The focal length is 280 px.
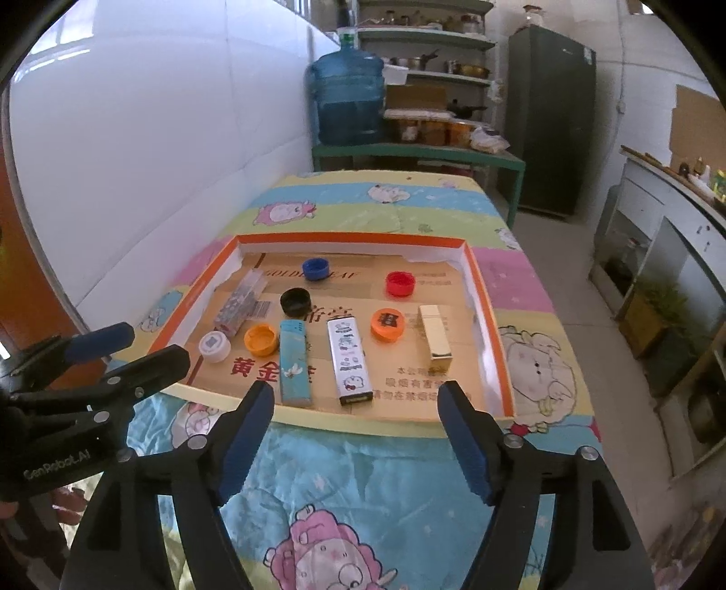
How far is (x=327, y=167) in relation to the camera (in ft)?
3.497

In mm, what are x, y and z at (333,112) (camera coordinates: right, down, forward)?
(-92, -745, 860)

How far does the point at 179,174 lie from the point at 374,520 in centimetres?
47.7

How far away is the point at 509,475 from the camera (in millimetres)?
60

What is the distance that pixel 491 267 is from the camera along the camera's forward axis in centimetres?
32.9

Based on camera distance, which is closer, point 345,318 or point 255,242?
point 345,318

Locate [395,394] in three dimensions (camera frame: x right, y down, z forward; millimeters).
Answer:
(28, 64, 206)

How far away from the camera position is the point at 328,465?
166 mm

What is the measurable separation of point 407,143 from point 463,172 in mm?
712

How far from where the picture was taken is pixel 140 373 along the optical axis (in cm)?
9.6

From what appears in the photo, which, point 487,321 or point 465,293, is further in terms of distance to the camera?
point 465,293

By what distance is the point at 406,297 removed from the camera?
284mm

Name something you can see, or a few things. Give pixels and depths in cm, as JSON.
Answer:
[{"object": "gold box", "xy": [434, 336], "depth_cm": 22.3}, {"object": "white lighter", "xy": [350, 359], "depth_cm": 21.8}, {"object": "teal lighter", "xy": [294, 361], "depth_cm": 21.8}, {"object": "orange-rimmed cardboard tray", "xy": [354, 240], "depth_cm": 33.4}]

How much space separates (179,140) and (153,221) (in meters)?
0.138

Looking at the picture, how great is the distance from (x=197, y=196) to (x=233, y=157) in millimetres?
140

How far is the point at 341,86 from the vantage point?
30.39 inches

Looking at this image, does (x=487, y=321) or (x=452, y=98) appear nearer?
(x=487, y=321)

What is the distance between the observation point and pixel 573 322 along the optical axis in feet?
3.083
